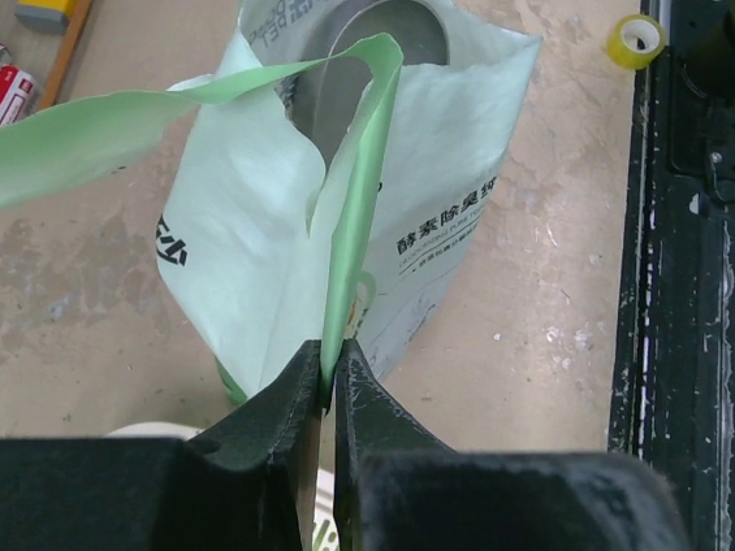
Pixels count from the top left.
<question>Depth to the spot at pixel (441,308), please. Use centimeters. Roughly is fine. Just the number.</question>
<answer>42</answer>
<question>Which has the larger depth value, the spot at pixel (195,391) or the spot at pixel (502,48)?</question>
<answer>spot at pixel (195,391)</answer>
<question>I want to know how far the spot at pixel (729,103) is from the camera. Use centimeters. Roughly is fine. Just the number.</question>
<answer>45</answer>
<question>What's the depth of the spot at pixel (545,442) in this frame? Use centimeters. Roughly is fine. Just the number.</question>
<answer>40</answer>
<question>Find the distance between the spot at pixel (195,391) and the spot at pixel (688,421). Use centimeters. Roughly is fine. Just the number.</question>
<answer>39</answer>
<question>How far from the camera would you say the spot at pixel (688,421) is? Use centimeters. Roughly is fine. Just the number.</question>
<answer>40</answer>
